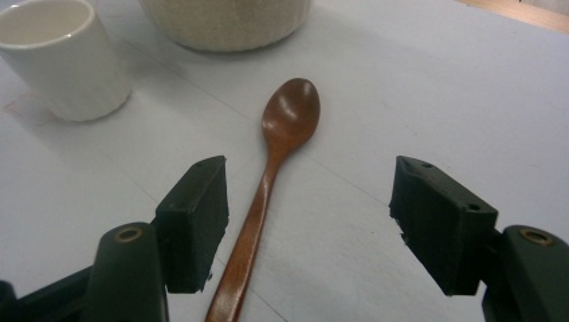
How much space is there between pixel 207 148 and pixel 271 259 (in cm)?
9.4

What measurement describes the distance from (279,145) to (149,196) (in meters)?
0.09

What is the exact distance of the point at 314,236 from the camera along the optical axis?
178 mm

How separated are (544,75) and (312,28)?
22.7 cm

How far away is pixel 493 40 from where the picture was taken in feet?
1.00

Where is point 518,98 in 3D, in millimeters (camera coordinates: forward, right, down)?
(255, 207, -55)

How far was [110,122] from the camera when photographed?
0.23 metres

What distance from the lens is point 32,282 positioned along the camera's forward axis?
160mm

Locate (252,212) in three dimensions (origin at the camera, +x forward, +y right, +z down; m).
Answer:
(0.179, -0.019, 0.032)

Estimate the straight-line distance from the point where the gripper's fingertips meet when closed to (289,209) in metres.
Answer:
0.08

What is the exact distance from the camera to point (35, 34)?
20.7cm

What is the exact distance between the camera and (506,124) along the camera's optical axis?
9.31 inches

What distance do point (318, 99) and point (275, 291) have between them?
141 mm

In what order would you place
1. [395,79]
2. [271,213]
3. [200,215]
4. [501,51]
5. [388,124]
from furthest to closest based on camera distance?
[501,51] > [395,79] > [388,124] > [271,213] > [200,215]

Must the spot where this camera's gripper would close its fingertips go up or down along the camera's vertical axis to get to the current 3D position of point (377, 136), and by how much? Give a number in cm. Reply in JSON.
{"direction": "up", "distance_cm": 2.5}

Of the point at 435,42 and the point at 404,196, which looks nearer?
the point at 404,196

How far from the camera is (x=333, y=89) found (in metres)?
0.25

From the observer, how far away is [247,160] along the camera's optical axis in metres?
0.21

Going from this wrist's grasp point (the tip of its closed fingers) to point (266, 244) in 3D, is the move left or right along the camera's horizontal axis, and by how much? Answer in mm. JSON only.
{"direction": "left", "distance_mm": 19}

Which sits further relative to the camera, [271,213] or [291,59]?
[291,59]

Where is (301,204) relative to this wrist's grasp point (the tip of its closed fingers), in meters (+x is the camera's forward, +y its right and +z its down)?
(0.077, 0.002, 0.022)

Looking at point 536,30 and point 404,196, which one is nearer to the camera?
point 404,196

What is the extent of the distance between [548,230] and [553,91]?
0.15 m

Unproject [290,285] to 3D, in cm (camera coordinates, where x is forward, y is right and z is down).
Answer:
(16.2, 0.4, 6.9)

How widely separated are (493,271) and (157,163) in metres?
0.20

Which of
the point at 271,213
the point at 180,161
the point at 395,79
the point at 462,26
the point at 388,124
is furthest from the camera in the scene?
the point at 462,26

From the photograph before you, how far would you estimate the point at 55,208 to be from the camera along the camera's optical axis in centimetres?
18.6
